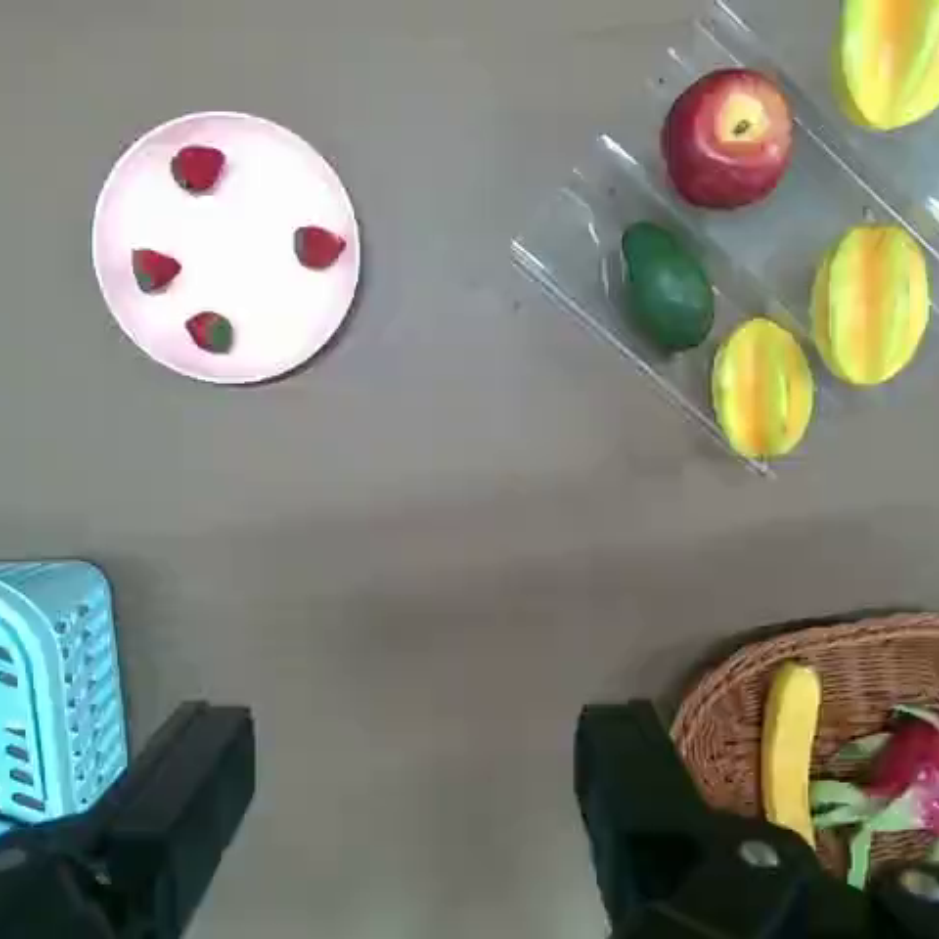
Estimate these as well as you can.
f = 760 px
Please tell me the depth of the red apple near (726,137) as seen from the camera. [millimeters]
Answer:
443 millimeters
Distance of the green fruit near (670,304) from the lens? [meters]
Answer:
0.533 meters
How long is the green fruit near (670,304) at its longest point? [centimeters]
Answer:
8.6 centimeters
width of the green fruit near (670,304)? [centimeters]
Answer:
5.7 centimeters
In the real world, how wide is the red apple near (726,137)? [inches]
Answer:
2.9 inches
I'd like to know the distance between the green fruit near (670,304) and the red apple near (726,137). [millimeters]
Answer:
119 millimeters
